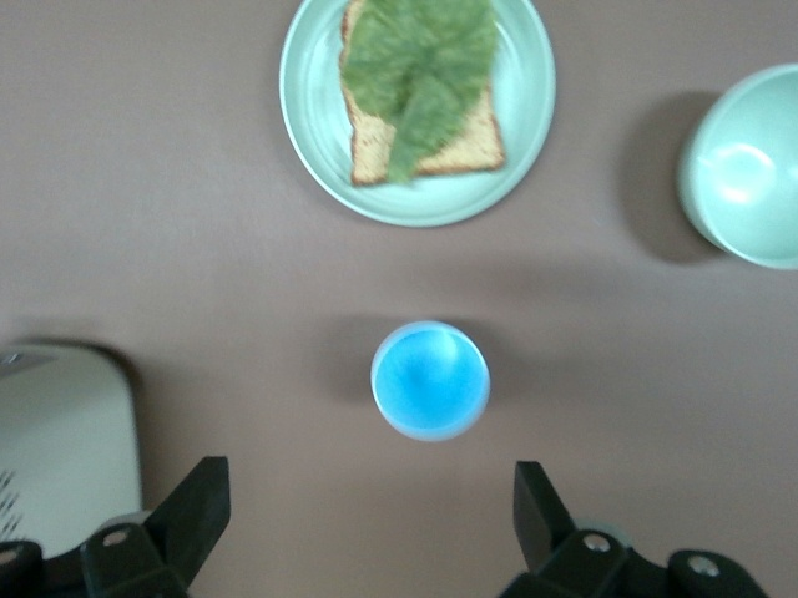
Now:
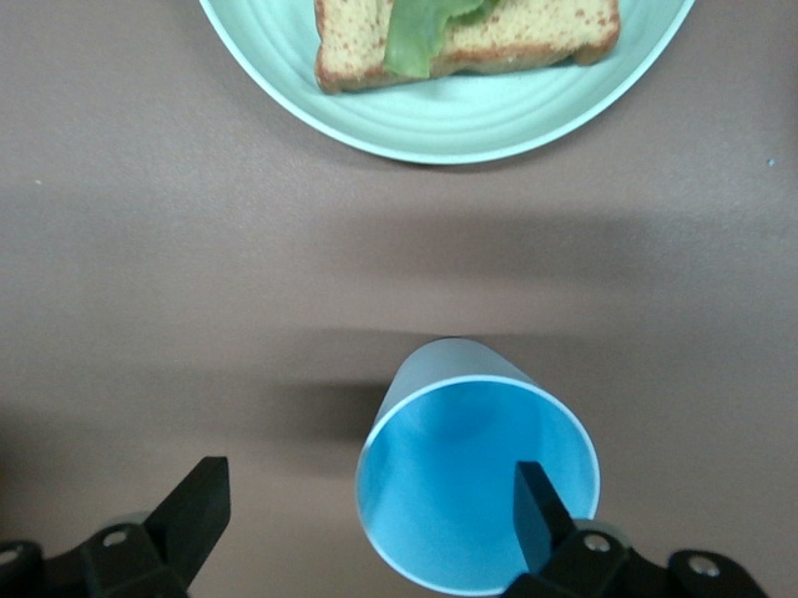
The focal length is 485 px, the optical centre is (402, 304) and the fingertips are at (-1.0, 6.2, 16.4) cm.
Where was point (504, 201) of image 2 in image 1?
[451, 245]
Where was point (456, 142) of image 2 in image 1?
[424, 213]
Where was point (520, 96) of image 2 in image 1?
[457, 189]
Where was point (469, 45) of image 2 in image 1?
[428, 166]
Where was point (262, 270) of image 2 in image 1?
[316, 282]
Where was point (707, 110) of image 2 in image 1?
[559, 196]
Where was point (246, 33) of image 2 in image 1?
[314, 158]
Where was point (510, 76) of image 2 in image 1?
[452, 178]
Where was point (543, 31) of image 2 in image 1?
[466, 160]
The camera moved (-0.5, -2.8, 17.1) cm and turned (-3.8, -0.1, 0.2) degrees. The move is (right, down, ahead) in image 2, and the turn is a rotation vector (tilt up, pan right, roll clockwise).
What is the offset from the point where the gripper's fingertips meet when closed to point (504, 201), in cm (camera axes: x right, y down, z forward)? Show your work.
Same point in image 1: (451, 245)
Lens distortion: small
Corrected for the turn = (451, 245) rotated by (3.8, 0.1, -0.2) degrees = (452, 212)
Disparity in x = 452 - 504 = -52 px
Pixels from centre = 452 - 402 = 50 px
Depth = (focal length * move right - pixels from centre * move ahead) / disparity = (485 * (-0.5) - 50 * 17.1) / (-52) = (-242.5 - 855) / (-52) = -1097.5 / (-52) = 21.1 cm
Right of the camera = (x - centre x) * depth / focal length = (504 - 402) * 21.1 / 485 = 4.4 cm
Down from the camera = (y - centre y) * depth / focal length = (201 - 304) * 21.1 / 485 = -4.5 cm
From the fingertips = (right, down, depth) - fingertips = (4.4, -4.5, 21.1) - (-1.0, 6.2, 16.4) = (5.4, -10.7, 4.7) cm
Is that point where the fingertips would close? no
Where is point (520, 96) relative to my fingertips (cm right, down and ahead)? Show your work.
Same point in image 1: (457, 189)
Lens distortion: small
Corrected for the turn = (457, 189) rotated by (3.8, 0.1, -0.2) degrees = (458, 154)
Disparity in x = 458 - 520 = -62 px
Pixels from centre = 458 - 402 = 56 px
Depth = (focal length * move right - pixels from centre * move ahead) / disparity = (485 * (-0.5) - 56 * 17.1) / (-62) = (-242.5 - 957.6) / (-62) = -1200.1 / (-62) = 19.4 cm
Right of the camera = (x - centre x) * depth / focal length = (520 - 402) * 19.4 / 485 = 4.7 cm
Down from the camera = (y - centre y) * depth / focal length = (96 - 304) * 19.4 / 485 = -8.3 cm
From the fingertips = (right, down, depth) - fingertips = (4.7, -8.3, 19.4) - (-1.0, 6.2, 16.4) = (5.7, -14.5, 3.0) cm
Is that point where the fingertips would close? no
